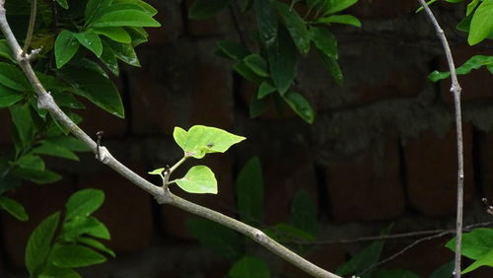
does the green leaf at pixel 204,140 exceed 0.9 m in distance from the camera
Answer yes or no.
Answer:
yes
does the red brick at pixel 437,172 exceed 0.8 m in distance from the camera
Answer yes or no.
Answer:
yes
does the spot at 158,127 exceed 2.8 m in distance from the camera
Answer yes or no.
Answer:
no
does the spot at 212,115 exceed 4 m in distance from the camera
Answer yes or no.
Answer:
no
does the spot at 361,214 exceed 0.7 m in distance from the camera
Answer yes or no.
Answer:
yes
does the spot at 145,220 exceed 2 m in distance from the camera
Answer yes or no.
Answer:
no
